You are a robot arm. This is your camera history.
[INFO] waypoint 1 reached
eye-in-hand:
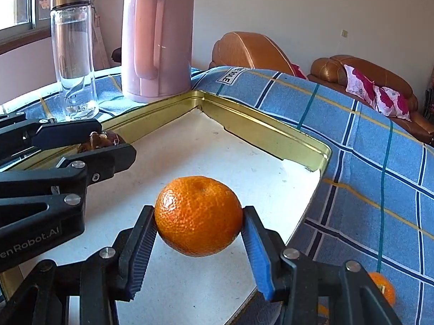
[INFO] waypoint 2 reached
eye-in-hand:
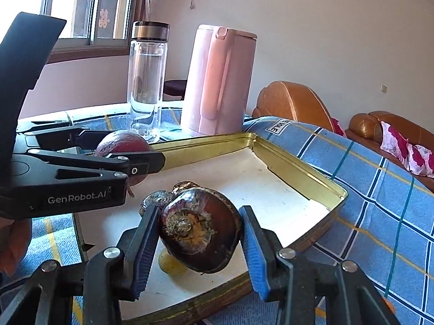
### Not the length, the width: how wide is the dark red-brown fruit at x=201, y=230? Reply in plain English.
I'd estimate 1.6 inches.

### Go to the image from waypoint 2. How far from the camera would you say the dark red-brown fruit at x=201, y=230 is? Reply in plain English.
Close to 3.9 inches.

